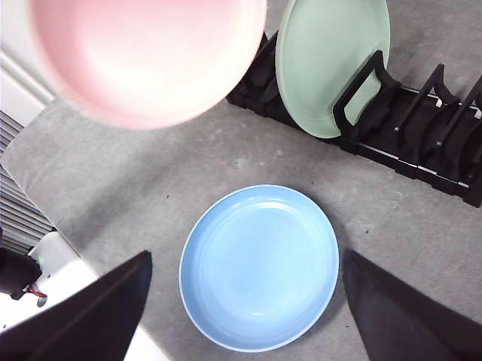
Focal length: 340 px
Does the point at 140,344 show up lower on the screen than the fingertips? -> yes
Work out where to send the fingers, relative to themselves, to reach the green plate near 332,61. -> 0.109 meters to the right, then 0.056 meters up, then 0.356 meters forward
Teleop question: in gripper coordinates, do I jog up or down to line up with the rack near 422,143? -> down
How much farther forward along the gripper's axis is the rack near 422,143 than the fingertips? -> 0.288 meters
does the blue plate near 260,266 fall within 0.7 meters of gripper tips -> yes
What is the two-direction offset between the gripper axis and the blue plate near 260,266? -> 0.016 meters to the right, then 0.175 meters down
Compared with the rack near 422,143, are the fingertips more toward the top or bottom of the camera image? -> bottom
